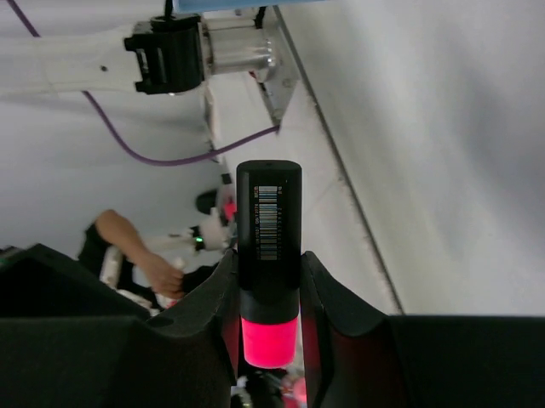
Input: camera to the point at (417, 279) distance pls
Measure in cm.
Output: 27.6cm.
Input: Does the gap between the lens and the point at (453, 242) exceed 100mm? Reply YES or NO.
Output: YES.
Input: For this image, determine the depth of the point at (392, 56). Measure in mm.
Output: 241mm.
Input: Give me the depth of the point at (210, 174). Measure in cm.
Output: 162.0cm.
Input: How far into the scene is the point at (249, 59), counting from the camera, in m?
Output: 0.420m.
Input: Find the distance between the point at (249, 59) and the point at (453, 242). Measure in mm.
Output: 325mm.
